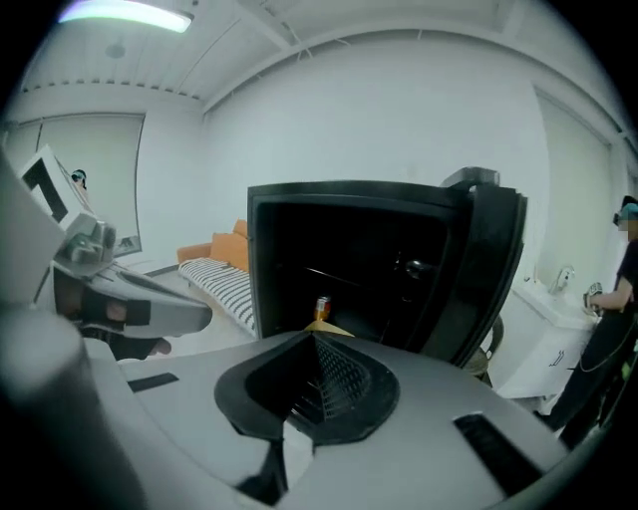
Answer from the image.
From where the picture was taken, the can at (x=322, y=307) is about 0.5 metres away.
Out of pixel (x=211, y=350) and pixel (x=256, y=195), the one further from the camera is pixel (x=211, y=350).
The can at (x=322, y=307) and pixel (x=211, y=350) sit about 0.9 metres from each other.
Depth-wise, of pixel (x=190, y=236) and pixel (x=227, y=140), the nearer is pixel (x=227, y=140).
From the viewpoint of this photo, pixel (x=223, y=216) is 1.6 metres away.
